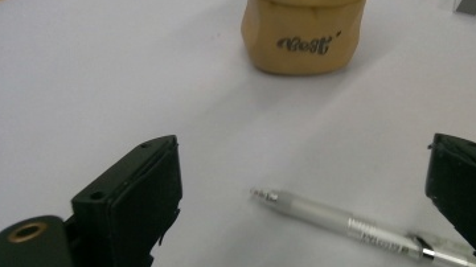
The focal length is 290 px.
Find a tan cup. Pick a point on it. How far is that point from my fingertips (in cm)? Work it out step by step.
Where the fingertips would meet: pixel (298, 150), depth ≈ 11.4 cm
Tan cup: pixel (303, 13), depth ≈ 16.3 cm
Ahead = object depth − fingertip depth = 16.3 − 11.4 = 4.9 cm
Right of the fingertips ≈ 0.7 cm
Down from the fingertips ≈ -7.4 cm
Total distance = √(ahead² + right² + down²) = √(4.9² + 0.7² + (-7.4)²) = 8.9 cm
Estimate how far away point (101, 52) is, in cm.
22.8
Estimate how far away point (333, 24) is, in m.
0.17
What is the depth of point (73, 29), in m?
0.24
